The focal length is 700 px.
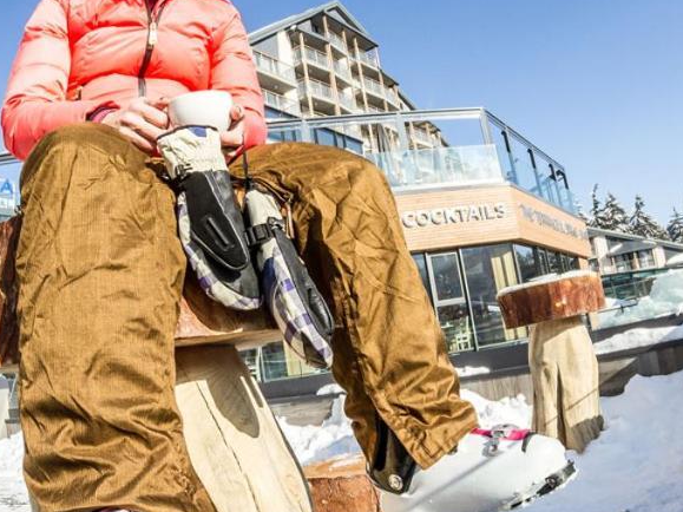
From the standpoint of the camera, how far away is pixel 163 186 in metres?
1.63

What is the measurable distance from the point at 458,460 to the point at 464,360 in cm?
951

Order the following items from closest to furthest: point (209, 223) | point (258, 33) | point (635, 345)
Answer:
point (209, 223) → point (635, 345) → point (258, 33)

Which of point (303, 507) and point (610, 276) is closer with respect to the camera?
point (303, 507)

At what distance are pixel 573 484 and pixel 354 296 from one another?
2754mm

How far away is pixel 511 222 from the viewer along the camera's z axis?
20.0 meters

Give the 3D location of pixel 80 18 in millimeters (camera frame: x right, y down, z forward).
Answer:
(-801, -729, 2107)

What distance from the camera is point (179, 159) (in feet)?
5.35

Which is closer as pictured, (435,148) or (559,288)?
(559,288)

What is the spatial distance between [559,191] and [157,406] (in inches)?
993

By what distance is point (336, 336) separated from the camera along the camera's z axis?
184cm

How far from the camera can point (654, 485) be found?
3557 millimetres

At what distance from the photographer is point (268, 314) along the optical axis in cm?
175

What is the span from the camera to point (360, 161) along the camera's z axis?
1.85 metres

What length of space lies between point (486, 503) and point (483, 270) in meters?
17.5

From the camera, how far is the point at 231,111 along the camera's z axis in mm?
1880

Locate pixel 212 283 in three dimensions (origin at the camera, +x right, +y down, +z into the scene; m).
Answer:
(-0.29, 0.06, 1.58)

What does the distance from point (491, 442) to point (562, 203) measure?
24276 mm

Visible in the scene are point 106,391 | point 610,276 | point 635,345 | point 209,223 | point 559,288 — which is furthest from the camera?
point 610,276

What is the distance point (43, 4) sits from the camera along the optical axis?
2.07m

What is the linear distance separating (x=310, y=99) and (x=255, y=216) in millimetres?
40218

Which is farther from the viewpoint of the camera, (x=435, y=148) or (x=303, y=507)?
(x=435, y=148)

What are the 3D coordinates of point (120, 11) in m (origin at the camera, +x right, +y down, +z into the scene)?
(-0.68, -0.75, 2.11)
